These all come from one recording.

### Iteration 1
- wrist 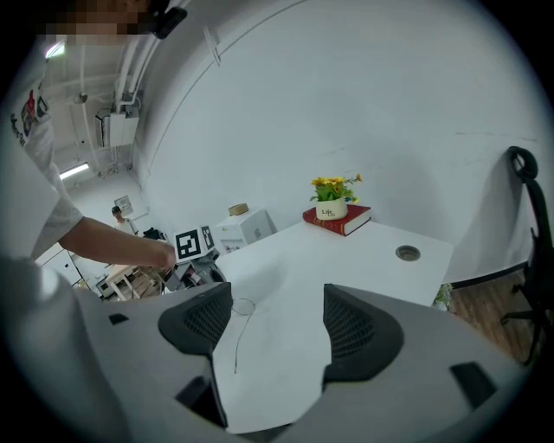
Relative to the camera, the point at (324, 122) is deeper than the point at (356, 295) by 50.1 cm.

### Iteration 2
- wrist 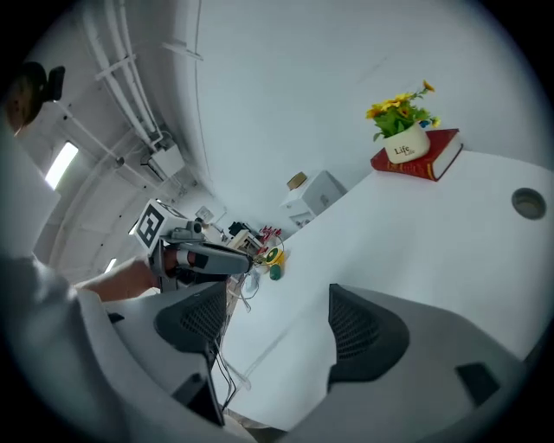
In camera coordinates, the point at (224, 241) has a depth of 312.4 cm.
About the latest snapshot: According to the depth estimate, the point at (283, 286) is 38.1 cm from the camera.
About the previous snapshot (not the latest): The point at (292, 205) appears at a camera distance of 87.5 cm.

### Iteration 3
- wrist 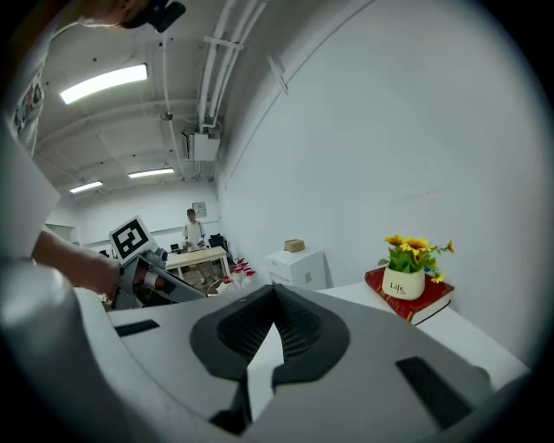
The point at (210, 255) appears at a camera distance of 202.6 cm.
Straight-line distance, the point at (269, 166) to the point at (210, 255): 170.4 cm.
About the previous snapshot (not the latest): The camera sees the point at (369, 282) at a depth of 19.9 cm.
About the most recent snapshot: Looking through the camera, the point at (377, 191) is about 50.7 cm away.
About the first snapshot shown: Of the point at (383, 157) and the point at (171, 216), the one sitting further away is the point at (171, 216).
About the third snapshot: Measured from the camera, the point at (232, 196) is 281.4 cm away.
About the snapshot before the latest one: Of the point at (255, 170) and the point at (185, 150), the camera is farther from the point at (185, 150).
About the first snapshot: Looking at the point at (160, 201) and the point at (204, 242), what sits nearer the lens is the point at (204, 242).
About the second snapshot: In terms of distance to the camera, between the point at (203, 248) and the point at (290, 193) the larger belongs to the point at (290, 193).
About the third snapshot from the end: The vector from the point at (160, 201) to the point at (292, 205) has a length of 313.2 cm.
